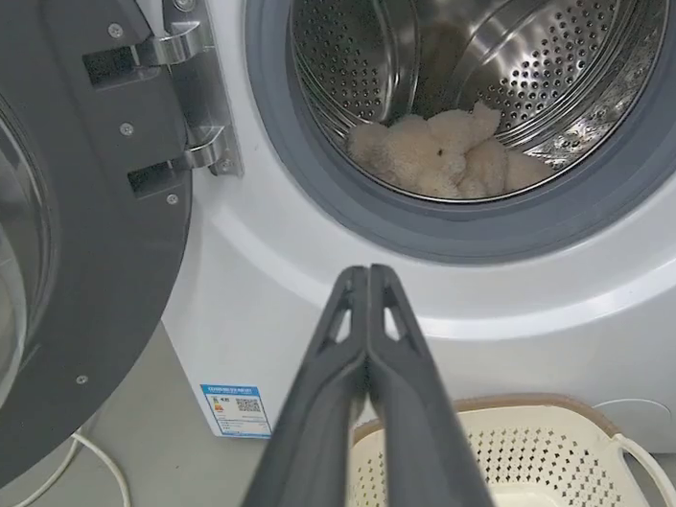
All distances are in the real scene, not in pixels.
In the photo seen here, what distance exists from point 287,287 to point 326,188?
4.14 inches

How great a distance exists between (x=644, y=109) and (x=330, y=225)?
0.28 metres

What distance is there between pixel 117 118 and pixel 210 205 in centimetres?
12.0

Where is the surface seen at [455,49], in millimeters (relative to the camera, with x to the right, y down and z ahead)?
(174, -304, 675)

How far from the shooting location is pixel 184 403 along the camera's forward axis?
705 mm

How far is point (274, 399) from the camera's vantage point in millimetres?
552

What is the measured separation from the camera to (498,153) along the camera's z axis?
0.60m

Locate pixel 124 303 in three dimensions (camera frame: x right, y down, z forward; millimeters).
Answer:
(-154, 36, 351)

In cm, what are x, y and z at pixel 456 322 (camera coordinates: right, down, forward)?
(11.7, 6.9, 45.4)

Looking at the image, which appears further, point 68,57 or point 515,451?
point 515,451

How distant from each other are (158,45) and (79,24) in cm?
4.9

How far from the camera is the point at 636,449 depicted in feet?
1.33

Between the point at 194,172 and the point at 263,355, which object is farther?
the point at 263,355

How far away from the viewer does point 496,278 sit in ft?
1.38

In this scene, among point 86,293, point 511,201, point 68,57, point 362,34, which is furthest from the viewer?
point 362,34

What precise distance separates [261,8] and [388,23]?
393 millimetres

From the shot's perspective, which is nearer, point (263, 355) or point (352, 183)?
point (352, 183)

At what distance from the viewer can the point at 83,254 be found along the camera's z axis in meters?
0.32

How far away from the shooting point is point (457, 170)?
21.18 inches

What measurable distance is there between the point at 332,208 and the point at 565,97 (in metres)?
0.48

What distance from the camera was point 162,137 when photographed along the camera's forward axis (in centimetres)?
31.3

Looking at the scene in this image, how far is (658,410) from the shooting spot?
1.567 feet

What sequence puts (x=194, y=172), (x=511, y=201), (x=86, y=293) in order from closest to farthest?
1. (x=86, y=293)
2. (x=194, y=172)
3. (x=511, y=201)
